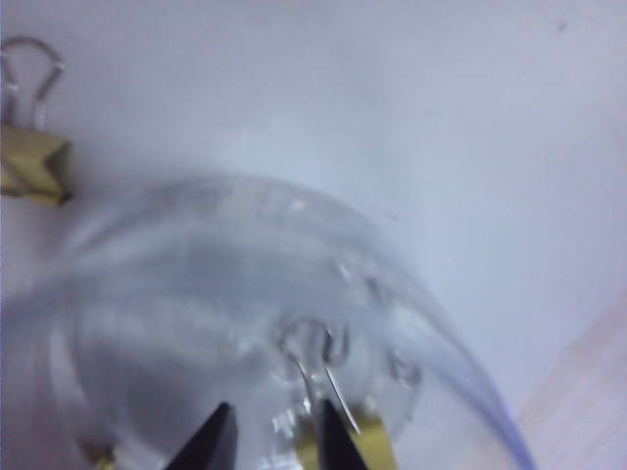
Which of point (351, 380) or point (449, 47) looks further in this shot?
point (351, 380)

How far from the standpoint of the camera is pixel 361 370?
0.127 meters

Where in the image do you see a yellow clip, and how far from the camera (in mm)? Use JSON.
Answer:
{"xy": [371, 444], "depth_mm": 121}

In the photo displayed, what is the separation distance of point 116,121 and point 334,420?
0.274ft

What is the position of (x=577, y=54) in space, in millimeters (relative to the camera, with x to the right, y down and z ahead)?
(61, -44, 107)

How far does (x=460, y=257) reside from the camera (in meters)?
0.119

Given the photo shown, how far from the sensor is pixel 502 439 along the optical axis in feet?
0.673

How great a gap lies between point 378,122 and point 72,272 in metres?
0.085

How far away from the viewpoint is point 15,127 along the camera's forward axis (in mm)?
105

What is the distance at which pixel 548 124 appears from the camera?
11.1 centimetres

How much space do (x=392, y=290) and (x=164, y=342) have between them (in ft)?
0.204

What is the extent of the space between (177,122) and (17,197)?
43 millimetres

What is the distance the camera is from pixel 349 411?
128 millimetres

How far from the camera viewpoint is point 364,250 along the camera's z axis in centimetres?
11.7

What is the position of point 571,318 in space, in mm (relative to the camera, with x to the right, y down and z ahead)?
(70, 23, 126)

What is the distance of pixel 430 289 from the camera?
0.398 ft
